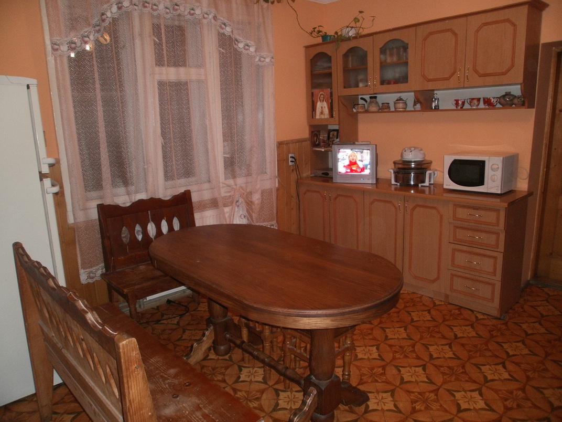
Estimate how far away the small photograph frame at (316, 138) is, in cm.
440.9
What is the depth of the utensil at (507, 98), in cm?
310.6
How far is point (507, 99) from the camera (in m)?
3.053
